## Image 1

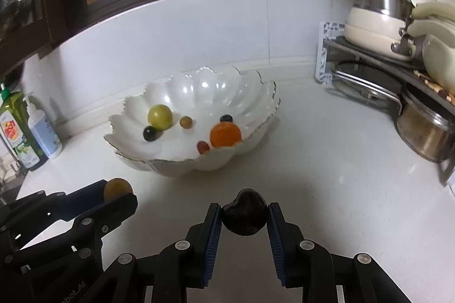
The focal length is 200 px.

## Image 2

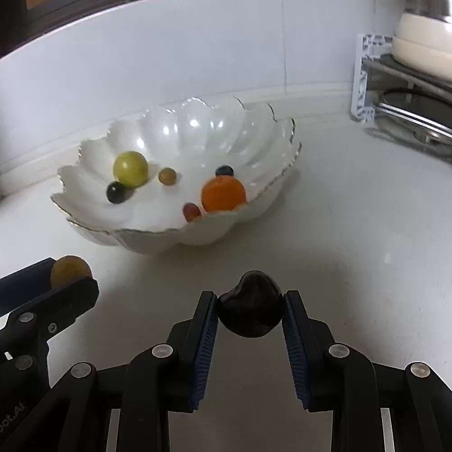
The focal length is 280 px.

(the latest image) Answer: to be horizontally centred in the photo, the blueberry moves right.
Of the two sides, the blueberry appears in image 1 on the left.
